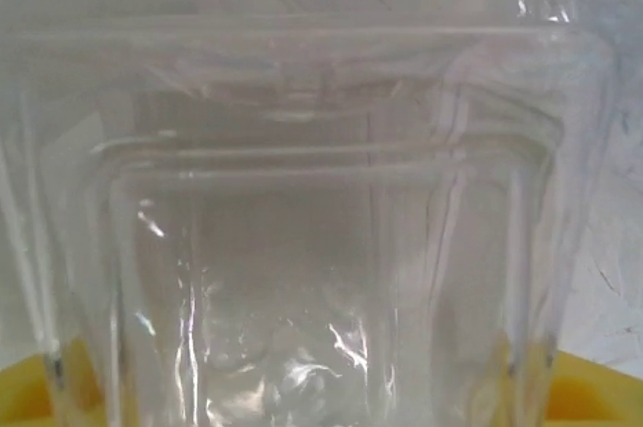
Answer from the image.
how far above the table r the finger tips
roughly 2.0 centimeters
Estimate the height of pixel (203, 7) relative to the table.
roughly 0.0 centimeters
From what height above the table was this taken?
roughly 10.1 centimeters
